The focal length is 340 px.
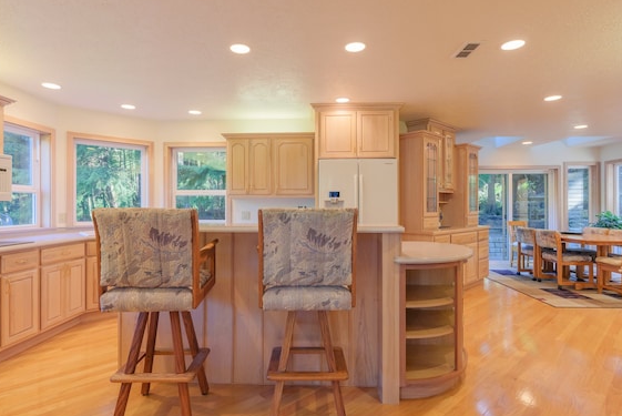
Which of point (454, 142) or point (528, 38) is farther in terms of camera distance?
point (454, 142)

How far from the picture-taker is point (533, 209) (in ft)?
23.4

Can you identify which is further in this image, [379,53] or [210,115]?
[210,115]

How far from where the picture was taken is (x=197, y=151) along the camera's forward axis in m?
4.87

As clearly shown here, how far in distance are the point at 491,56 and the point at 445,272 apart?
176cm

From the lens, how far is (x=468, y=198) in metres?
5.25

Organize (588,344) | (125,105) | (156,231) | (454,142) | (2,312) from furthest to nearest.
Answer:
(454,142), (125,105), (588,344), (2,312), (156,231)

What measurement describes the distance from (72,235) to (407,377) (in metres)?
3.40

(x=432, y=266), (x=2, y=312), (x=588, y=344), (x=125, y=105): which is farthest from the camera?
(x=125, y=105)

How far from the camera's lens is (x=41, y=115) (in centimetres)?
370

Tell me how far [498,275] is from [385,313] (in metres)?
4.63

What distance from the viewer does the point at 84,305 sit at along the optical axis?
11.0 feet

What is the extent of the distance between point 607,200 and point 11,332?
928 cm

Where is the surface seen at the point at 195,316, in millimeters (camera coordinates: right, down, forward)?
(-774, 726, 2237)

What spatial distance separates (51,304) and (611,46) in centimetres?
499

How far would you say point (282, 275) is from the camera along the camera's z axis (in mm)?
1716

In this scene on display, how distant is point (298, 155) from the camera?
4374 mm

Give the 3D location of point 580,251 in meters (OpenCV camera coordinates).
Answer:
(3.99, 0.64, 5.11)

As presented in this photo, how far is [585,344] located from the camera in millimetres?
2953

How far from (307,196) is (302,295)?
2818 mm

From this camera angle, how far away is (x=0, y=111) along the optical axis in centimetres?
283

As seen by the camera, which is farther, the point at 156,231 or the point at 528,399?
the point at 528,399

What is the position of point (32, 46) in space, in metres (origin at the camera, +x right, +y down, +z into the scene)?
(-2.09, -1.21, 2.47)
